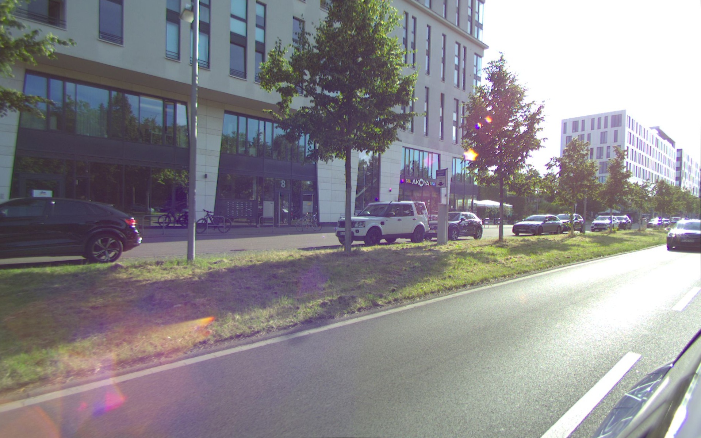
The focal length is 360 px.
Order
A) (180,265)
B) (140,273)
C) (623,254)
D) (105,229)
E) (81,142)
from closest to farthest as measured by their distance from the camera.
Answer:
(140,273), (180,265), (105,229), (623,254), (81,142)

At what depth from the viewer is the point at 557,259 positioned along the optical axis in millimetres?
11360

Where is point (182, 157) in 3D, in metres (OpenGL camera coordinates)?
(-9.21, 3.12, -20.36)

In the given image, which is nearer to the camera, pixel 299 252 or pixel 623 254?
pixel 299 252

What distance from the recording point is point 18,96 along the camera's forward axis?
6766 mm

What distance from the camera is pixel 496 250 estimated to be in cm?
1332

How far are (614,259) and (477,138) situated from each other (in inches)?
293

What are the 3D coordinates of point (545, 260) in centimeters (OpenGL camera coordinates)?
(599, -133, -1088)

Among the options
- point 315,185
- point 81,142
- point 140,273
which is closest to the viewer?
point 140,273

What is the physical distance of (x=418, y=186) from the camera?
34076 mm

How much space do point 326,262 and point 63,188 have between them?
15.0 metres

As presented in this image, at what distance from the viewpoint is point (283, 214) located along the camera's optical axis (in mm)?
26743

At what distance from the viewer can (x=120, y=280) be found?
21.8 ft

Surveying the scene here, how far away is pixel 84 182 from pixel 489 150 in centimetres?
1941

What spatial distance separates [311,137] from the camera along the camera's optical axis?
1091 centimetres

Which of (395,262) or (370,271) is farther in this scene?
(395,262)

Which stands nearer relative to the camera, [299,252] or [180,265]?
[180,265]

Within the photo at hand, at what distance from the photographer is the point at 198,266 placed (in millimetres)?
8269

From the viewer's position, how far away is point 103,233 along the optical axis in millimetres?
8974

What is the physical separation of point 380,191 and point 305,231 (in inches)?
449

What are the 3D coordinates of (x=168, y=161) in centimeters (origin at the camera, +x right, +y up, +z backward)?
(-974, 283, -1992)

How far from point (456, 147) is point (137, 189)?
29.9m

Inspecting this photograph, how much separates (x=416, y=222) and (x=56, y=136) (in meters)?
16.9
